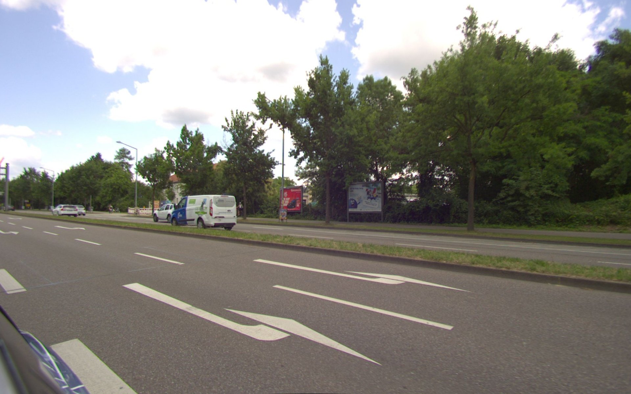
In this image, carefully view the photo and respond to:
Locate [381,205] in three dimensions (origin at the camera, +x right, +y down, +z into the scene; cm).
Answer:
(626, 84, 2901)

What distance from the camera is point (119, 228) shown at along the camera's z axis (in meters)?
18.6

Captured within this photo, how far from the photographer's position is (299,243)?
31.8ft

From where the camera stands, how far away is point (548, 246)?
12479 millimetres

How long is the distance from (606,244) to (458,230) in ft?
22.0

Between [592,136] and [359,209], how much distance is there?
1710 cm

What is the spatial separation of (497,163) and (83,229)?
89.2 feet

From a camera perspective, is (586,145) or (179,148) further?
(179,148)

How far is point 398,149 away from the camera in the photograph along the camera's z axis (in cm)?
2462

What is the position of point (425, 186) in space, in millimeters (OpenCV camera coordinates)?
(10098, -770, 28886)

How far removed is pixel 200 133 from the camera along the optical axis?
37.2 m

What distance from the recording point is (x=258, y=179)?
104 ft

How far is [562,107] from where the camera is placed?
1415 cm

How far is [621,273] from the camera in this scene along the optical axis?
17.4 ft

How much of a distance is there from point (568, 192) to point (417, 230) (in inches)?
431

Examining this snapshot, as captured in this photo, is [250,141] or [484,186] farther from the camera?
[484,186]

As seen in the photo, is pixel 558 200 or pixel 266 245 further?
pixel 558 200

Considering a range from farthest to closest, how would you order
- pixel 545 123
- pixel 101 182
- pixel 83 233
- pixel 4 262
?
pixel 101 182, pixel 545 123, pixel 83 233, pixel 4 262

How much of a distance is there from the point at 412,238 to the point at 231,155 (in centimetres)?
2000

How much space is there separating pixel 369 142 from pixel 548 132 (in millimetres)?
10451

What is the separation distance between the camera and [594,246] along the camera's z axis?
12.6 metres

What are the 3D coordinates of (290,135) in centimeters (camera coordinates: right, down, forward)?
(-143, -419, 2348)

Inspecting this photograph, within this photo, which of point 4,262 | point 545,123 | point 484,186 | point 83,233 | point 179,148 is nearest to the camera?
point 4,262
